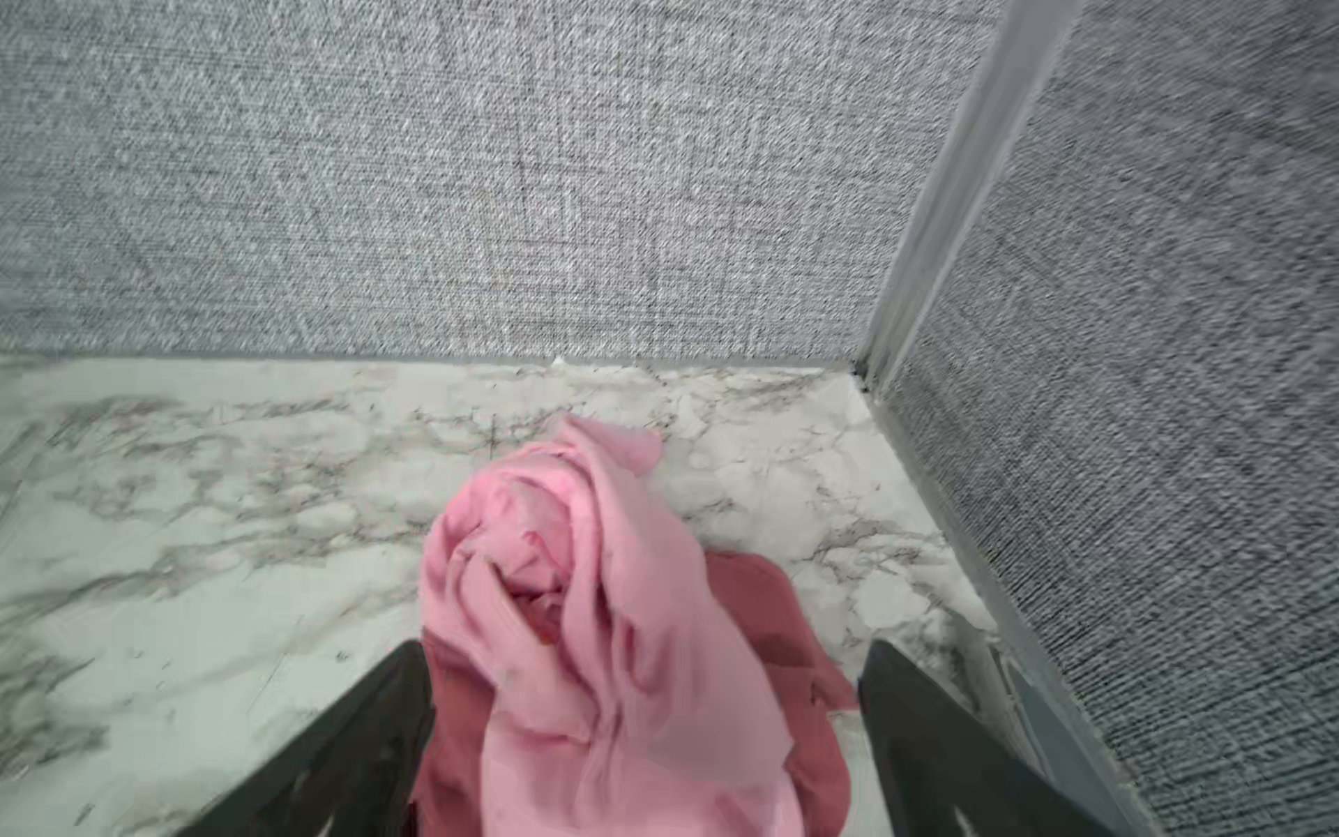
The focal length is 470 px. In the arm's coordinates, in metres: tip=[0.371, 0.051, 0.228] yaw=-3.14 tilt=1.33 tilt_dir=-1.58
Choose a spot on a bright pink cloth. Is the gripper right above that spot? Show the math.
Bright pink cloth: at (623, 725)
Going straight down, the gripper lands at: (627, 807)
Error right in the picture ~ -0.003 m
Error up in the picture ~ 0.022 m
Picture right, in the arm's axes = (cos(yaw), sin(yaw)) = (cos(-3.14), sin(-3.14)) = (-1.000, -0.002)
Picture up, in the arm's axes = (-sin(yaw), cos(yaw)) = (0.002, -1.000)
Move = error right * picture right + error up * picture up = -0.003 * (-1.000, -0.002) + 0.022 * (0.002, -1.000) = (0.003, -0.022) m
Target = tip + move = (0.371, 0.051) + (0.003, -0.022) = (0.374, 0.029) m
Distance to move = sqrt(0.003**2 + (-0.022)**2) = 0.022 m
Lined up (within 0.02 m)? 0.022 >= 0.02, so no
